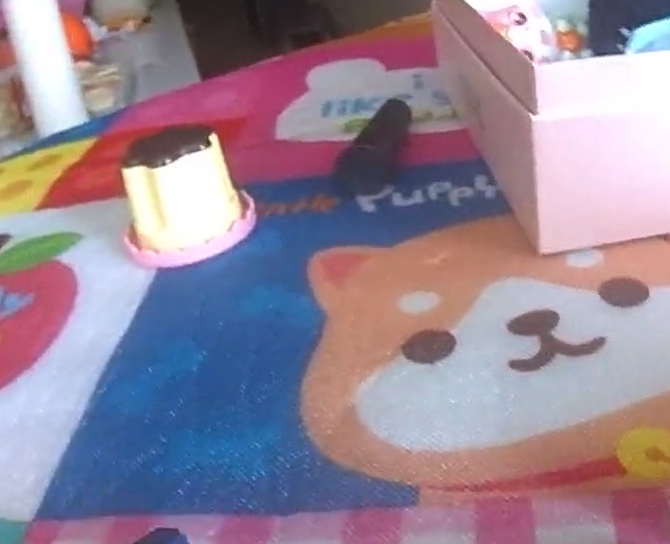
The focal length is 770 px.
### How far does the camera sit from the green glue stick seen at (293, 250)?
This image doesn't seem to have a green glue stick in it.

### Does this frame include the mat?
Yep.

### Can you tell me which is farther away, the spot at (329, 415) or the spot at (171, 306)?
The spot at (171, 306).

